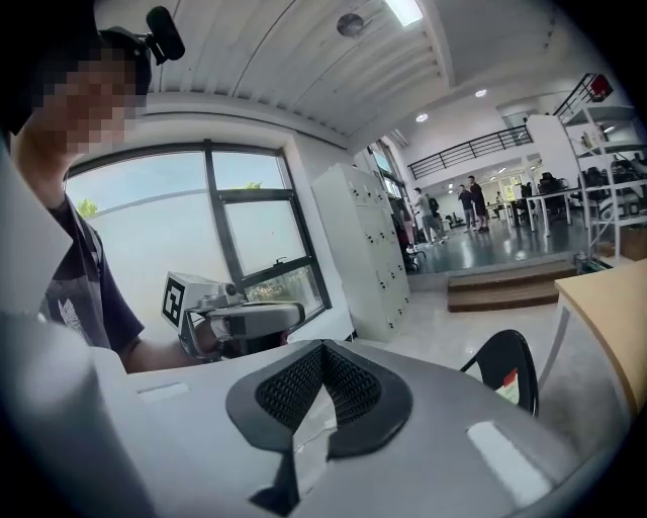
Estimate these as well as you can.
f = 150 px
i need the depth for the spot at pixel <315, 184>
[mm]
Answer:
1506 mm.
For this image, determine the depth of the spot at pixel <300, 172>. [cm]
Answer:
160.1 cm.
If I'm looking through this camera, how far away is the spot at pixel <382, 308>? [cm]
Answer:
139.3 cm.
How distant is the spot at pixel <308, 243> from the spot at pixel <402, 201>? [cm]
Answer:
209.0 cm.
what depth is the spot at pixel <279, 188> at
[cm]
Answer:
171.1 cm.
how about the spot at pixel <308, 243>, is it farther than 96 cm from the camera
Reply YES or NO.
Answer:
YES.
